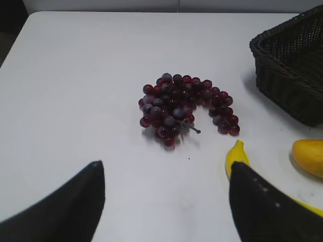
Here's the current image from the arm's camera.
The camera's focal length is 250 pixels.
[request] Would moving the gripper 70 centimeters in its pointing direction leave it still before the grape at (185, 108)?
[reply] no
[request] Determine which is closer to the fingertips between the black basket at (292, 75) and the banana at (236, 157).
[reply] the banana
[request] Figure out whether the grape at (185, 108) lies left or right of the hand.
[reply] right
